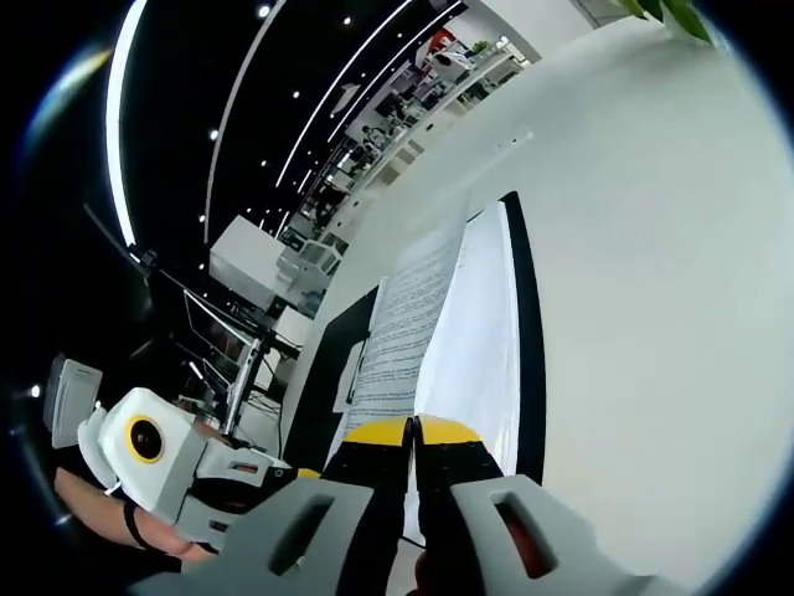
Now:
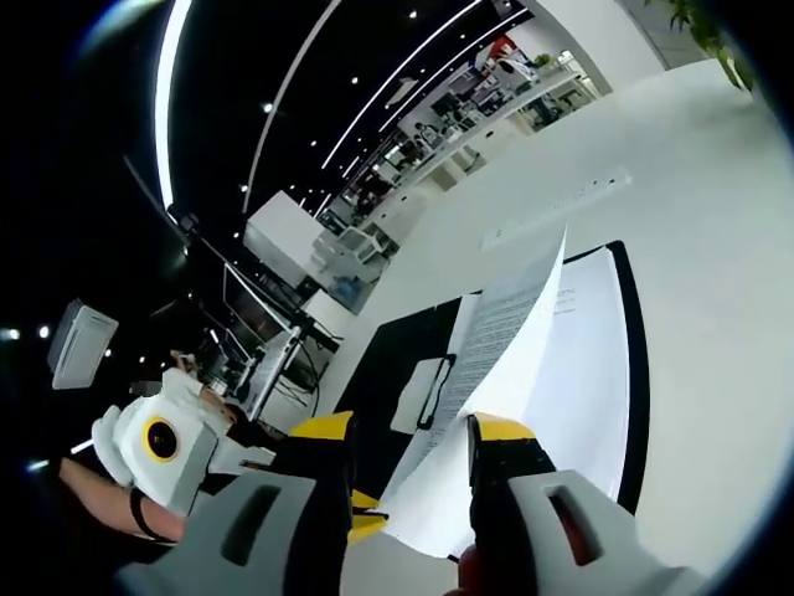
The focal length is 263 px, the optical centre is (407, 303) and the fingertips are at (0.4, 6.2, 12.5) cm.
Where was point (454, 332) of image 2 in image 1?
[373, 309]
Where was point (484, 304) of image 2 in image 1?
[392, 277]
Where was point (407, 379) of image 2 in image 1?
[344, 365]
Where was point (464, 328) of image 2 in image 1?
[378, 302]
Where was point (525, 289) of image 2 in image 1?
[427, 255]
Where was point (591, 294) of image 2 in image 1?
[482, 248]
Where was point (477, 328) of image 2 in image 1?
[385, 298]
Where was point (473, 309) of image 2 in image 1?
[385, 284]
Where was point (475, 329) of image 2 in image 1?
[385, 299]
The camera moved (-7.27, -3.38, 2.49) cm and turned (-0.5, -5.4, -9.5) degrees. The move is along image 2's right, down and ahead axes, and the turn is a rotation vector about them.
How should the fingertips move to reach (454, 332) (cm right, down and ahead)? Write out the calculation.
Same point in image 1: (373, 309)
Lens distortion: small
With the camera's turn undone = (373, 309) rotated by (0.5, 5.4, 9.5) degrees = (398, 303)
Parallax in x = 398 - 454 = -56 px
Pixels from centre = 398 - 407 = -9 px
Depth = (focal length · move right - pixels from centre · move ahead) / parallax = (263 · (-7.27) - (-9) · 2.49) / (-56) = (-1912.01 - (-22.41)) / (-56) = -1889.6 / (-56) = 33.7 cm
Right of the camera ≈ 6.2 cm
Down from the camera ≈ 3.7 cm
Offset = (right, down, depth) - fingertips = (6.2, 3.7, 33.7) - (0.4, 6.2, 12.5) = (5.8, -2.5, 21.2) cm
Would the fingertips close on that exact spot? no
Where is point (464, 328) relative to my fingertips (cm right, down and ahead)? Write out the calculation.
Same point in image 1: (378, 302)
Lens distortion: small
With the camera's turn undone = (378, 302) rotated by (0.5, 5.4, 9.5) degrees = (404, 297)
Parallax in x = 404 - 464 = -60 px
Pixels from centre = 404 - 407 = -3 px
Depth = (focal length · move right - pixels from centre · move ahead) / parallax = (263 · (-7.27) - (-3) · 2.49) / (-60) = (-1912.01 - (-7.47)) / (-60) = -1904.54 / (-60) = 31.7 cm
Right of the camera ≈ 7.1 cm
Down from the camera ≈ 3.0 cm
Offset = (right, down, depth) - fingertips = (7.1, 3.0, 31.7) - (0.4, 6.2, 12.5) = (6.7, -3.2, 19.2) cm
Would the fingertips close on that exact spot? no
